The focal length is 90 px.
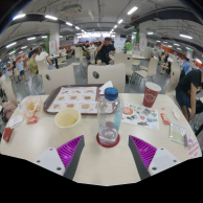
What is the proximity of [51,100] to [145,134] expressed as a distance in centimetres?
53.9

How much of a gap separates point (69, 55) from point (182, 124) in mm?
6517

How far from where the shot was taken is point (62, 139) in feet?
1.035

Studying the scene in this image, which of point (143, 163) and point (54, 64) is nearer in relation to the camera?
point (143, 163)

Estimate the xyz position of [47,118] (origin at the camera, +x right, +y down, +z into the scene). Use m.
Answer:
(-0.276, 0.086, 0.402)

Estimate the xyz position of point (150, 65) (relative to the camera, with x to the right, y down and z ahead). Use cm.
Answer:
(94.0, -71.6, 150.6)

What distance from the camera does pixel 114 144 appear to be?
0.987ft

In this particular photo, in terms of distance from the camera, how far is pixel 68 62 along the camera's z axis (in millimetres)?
4190

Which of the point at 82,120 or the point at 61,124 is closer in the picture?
the point at 61,124

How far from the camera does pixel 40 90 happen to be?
88.72 inches

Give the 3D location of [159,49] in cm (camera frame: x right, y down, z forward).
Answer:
(420.1, -388.7, 487.6)

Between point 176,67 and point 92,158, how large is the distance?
12.665 feet

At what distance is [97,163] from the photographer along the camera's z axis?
246 millimetres

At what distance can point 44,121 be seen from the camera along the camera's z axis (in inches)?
15.12

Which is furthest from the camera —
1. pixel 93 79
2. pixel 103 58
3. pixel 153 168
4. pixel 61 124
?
pixel 103 58

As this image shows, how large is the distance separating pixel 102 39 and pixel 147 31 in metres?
3.327

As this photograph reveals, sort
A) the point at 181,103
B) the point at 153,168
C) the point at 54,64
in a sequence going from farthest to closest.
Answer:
the point at 54,64
the point at 181,103
the point at 153,168

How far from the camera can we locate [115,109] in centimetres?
18.0

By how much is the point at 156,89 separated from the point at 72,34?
7178 mm

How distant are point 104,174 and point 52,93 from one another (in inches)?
20.96

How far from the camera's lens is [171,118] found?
38.5cm

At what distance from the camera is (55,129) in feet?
1.164

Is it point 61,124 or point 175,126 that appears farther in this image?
point 175,126
